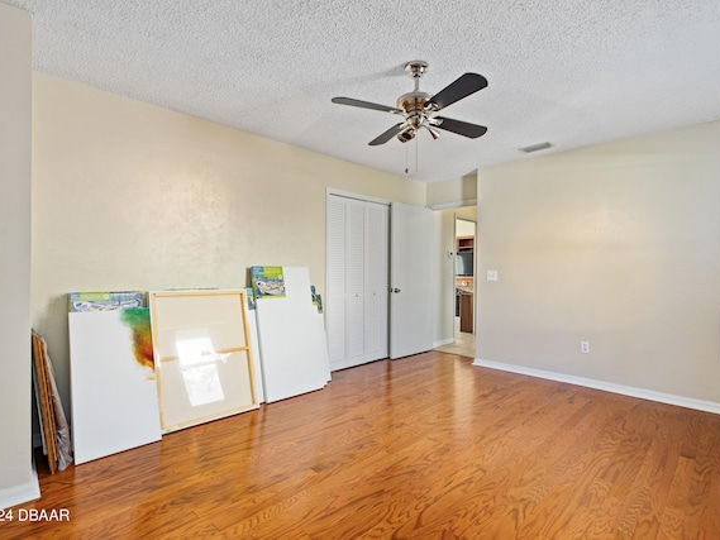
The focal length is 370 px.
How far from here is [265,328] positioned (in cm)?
360

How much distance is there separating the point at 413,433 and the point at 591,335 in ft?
7.81

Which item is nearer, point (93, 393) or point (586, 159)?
point (93, 393)

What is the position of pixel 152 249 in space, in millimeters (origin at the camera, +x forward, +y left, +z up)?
(3117, 1714, 168)

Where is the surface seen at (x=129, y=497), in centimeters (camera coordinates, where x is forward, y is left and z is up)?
(202, 123, -122)

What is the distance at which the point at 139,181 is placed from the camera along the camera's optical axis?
304cm

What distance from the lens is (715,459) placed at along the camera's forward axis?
2.33m

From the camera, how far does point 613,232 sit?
3.70 m

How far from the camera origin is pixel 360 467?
2.30m

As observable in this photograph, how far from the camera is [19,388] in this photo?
2.04m

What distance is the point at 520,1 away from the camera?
179 cm

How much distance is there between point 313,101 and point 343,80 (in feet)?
1.49

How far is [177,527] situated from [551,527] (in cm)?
178

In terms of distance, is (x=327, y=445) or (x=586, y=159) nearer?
(x=327, y=445)

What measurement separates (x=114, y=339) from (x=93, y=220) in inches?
35.8

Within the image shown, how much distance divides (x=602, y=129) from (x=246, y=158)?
135 inches

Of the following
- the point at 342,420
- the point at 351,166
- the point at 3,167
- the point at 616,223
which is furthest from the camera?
the point at 351,166

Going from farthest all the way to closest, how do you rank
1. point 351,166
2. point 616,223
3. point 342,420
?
1. point 351,166
2. point 616,223
3. point 342,420

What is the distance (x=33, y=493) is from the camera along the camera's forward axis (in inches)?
79.2

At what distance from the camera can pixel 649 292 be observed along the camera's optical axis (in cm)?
348

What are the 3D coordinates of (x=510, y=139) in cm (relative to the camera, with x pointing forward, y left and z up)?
(371, -154, 133)

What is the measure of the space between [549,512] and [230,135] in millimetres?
3773

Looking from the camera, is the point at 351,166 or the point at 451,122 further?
the point at 351,166
